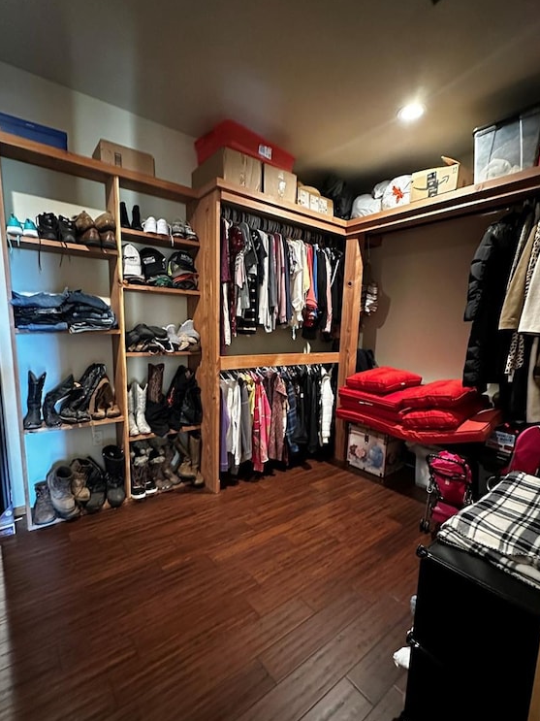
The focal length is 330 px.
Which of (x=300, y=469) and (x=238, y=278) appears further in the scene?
(x=300, y=469)

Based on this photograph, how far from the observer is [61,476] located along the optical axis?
6.97 ft

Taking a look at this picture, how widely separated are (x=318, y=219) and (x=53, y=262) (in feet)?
6.55

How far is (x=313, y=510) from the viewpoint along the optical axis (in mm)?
2296

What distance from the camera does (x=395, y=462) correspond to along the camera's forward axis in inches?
116

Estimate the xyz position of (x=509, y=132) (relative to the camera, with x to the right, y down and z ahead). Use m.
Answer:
(1.40, -1.33, 2.07)

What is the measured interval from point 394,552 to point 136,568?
144 centimetres

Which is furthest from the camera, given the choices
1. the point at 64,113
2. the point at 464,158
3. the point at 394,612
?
the point at 464,158

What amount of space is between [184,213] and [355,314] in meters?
1.66

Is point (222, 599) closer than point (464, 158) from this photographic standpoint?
Yes

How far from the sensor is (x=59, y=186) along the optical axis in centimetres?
216

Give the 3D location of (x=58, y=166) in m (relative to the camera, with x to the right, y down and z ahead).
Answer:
(-1.29, -1.17, 2.06)

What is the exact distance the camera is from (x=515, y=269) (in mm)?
2061

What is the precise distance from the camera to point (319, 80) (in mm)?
2000

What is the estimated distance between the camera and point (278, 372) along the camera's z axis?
2.87 meters

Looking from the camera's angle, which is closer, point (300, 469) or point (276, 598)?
point (276, 598)

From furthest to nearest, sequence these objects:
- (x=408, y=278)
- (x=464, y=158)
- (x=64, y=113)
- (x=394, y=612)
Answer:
(x=408, y=278) > (x=464, y=158) > (x=64, y=113) > (x=394, y=612)

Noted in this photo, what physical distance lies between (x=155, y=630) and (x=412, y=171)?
11.9ft

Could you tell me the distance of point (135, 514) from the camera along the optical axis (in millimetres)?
2176

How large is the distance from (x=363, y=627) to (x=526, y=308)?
1.87 metres

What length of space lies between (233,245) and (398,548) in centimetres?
225

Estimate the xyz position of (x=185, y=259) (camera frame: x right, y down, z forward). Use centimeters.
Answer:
(-62, -73, 246)

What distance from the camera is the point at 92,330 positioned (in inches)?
82.3
